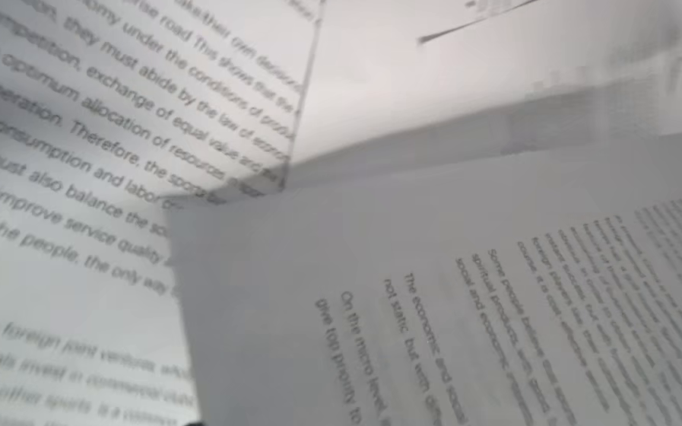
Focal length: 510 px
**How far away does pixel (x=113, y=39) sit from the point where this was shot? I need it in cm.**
about 13.4 cm

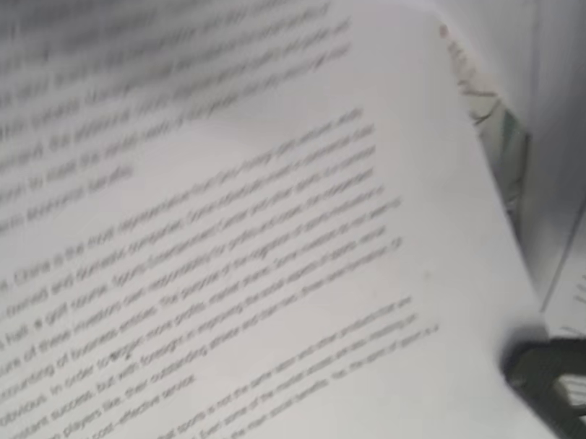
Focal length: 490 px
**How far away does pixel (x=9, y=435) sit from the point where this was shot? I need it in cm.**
about 11.6 cm

